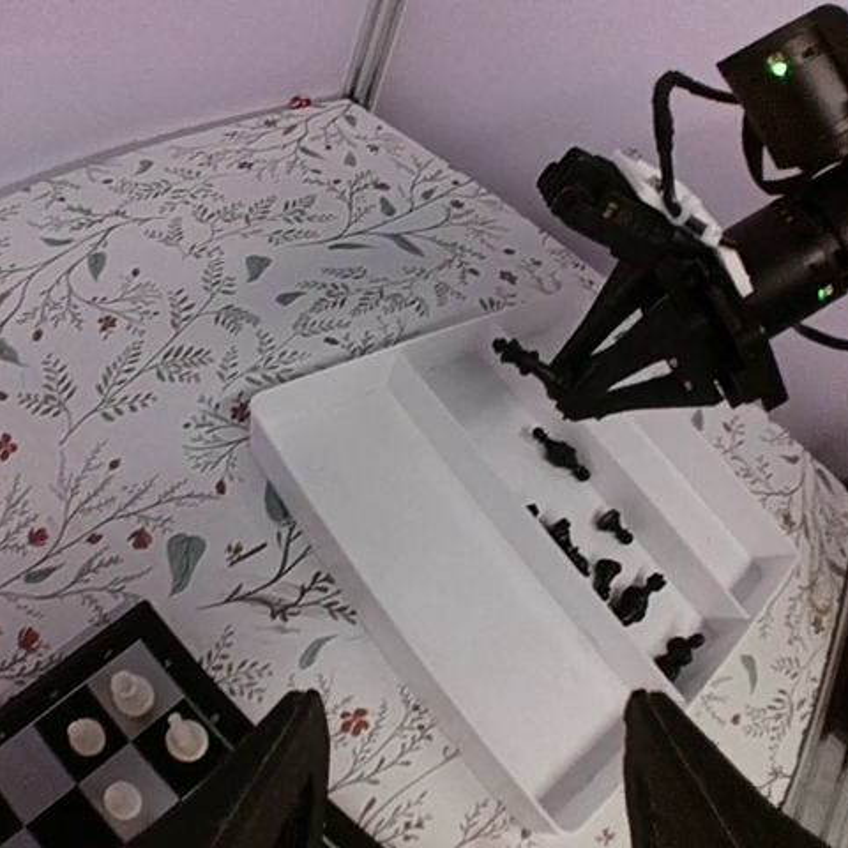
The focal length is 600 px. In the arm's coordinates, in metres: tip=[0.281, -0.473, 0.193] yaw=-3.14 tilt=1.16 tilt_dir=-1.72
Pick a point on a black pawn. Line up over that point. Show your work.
Black pawn: at (629, 608)
Where the gripper would land: (336, 785)
Gap right in the picture ≈ 0.156 m
Gap up in the picture ≈ 0.105 m
Picture right, in the arm's axes = (cos(yaw), sin(yaw)) = (cos(-3.14), sin(-3.14)) = (-1.000, -0.002)
Picture up, in the arm's axes = (-sin(yaw), cos(yaw)) = (0.002, -1.000)
Move = gap right × picture right + gap up × picture up = 0.156 × (-1.000, -0.002) + 0.105 × (0.002, -1.000) = (-0.156, -0.105) m
Goal = tip + move = (0.281, -0.473) + (-0.156, -0.105) = (0.125, -0.578) m
Distance to move = √((-0.156)² + (-0.105)²) = 0.188 m
Lined up already (within 0.02 m)? 0.188 ≥ 0.02, so no
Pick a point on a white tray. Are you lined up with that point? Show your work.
White tray: at (401, 458)
Where the gripper would land: (336, 785)
Gap right in the picture ≈ 0.019 m
Gap up in the picture ≈ 0.185 m
Picture right, in the arm's axes = (cos(yaw), sin(yaw)) = (cos(-3.14), sin(-3.14)) = (-1.000, -0.002)
Picture up, in the arm's axes = (-sin(yaw), cos(yaw)) = (0.002, -1.000)
Move = gap right × picture right + gap up × picture up = 0.019 × (-1.000, -0.002) + 0.185 × (0.002, -1.000) = (-0.019, -0.185) m
Goal = tip + move = (0.281, -0.473) + (-0.019, -0.185) = (0.262, -0.658) m
Distance to move = √((-0.019)² + (-0.185)²) = 0.186 m
Lined up (within 0.02 m)? 0.186 ≥ 0.02, so no
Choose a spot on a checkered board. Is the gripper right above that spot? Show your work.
Checkered board: at (9, 787)
Where the gripper would land: (336, 785)
Gap right in the picture ≈ -0.139 m
Gap up in the picture ≈ -0.033 m
Picture right, in the arm's axes = (cos(yaw), sin(yaw)) = (cos(-3.14), sin(-3.14)) = (-1.000, -0.002)
Picture up, in the arm's axes = (-sin(yaw), cos(yaw)) = (0.002, -1.000)
Move = gap right × picture right + gap up × picture up = -0.139 × (-1.000, -0.002) + (-0.033) × (0.002, -1.000) = (0.139, 0.033) m
Goal = tip + move = (0.281, -0.473) + (0.139, 0.033) = (0.420, -0.440) m
Distance to move = √(0.139² + 0.033²) = 0.143 m
Lined up (within 0.02 m)? 0.143 ≥ 0.02, so no
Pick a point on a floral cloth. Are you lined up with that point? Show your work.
Floral cloth: at (108, 313)
Where the gripper would land: (336, 785)
Gap right in the picture ≈ -0.186 m
Gap up in the picture ≈ 0.245 m
Picture right, in the arm's axes = (cos(yaw), sin(yaw)) = (cos(-3.14), sin(-3.14)) = (-1.000, -0.002)
Picture up, in the arm's axes = (-sin(yaw), cos(yaw)) = (0.002, -1.000)
Move = gap right × picture right + gap up × picture up = -0.186 × (-1.000, -0.002) + 0.245 × (0.002, -1.000) = (0.186, -0.245) m
Goal = tip + move = (0.281, -0.473) + (0.186, -0.245) = (0.467, -0.718) m
Distance to move = √(0.186² + (-0.245)²) = 0.308 m
Lined up (within 0.02 m)? 0.308 ≥ 0.02, so no
